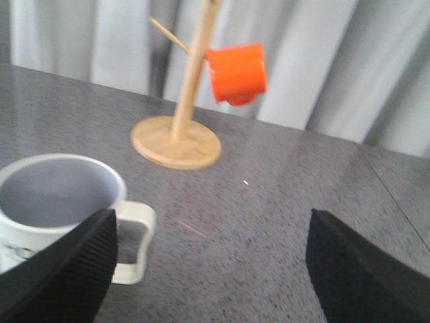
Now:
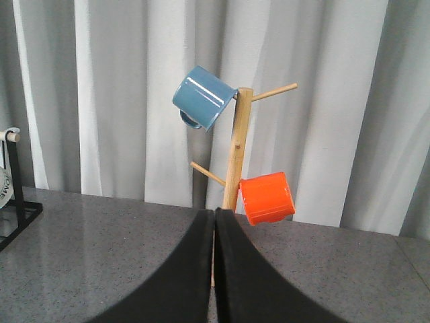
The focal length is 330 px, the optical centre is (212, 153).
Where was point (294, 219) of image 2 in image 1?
[259, 119]
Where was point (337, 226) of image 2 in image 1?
[302, 128]
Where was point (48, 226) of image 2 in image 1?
out of view
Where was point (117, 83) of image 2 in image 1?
out of view
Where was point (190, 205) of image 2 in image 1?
[145, 92]
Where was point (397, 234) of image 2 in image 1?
[359, 142]
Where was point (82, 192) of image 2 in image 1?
[14, 63]
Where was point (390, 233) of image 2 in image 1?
[352, 140]
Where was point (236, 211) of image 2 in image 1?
[196, 103]
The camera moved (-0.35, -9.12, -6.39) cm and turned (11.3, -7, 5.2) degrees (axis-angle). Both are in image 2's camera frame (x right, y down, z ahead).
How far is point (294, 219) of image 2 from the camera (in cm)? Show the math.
In image 1: (259, 119)
Lens distortion: small
With the camera's turn undone = (259, 119) rotated by (-11.3, 7, -5.2) degrees = (301, 178)
Parallax in y = 178 − 219 = -41 px
Pixels from centre = 178 − 153 = 25 px
Depth = (focal length × move down − pixels from centre × move ahead) ÷ parallax = (330 × (-9.12) − 25 × (-6.39)) ÷ (-41) = (-3009.6 − (-159.75)) ÷ (-41) = -2849.85 ÷ (-41) = 69.5 cm
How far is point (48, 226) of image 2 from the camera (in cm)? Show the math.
In image 1: out of view, so can't triangulate
Depth ≈ 59.7 cm
